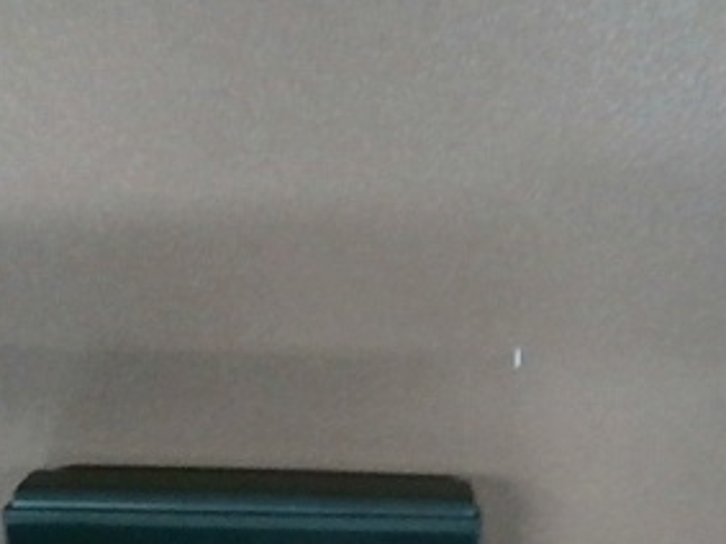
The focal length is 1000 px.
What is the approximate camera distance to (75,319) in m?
0.158

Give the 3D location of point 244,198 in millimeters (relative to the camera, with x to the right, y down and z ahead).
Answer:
(-18, -11, 155)

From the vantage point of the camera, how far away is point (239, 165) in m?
0.154

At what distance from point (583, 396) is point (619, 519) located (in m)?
0.022

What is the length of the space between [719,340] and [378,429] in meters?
0.055

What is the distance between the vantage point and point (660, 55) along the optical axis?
151mm

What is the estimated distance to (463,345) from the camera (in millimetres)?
157

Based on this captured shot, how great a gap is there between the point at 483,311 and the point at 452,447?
0.074 ft

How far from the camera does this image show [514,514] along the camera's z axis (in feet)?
0.526

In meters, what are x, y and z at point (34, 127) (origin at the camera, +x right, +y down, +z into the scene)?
(-0.050, -0.022, 0.154)

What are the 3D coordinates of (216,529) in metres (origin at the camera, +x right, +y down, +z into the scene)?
(-0.022, 0.038, 0.143)

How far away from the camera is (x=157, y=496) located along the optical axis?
5.79 inches

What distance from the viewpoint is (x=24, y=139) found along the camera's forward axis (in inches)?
6.08

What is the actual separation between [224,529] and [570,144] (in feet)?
0.254

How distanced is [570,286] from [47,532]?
0.288ft

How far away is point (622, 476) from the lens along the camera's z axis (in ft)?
0.521

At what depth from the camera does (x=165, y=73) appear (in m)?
0.153

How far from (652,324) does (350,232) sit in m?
0.049
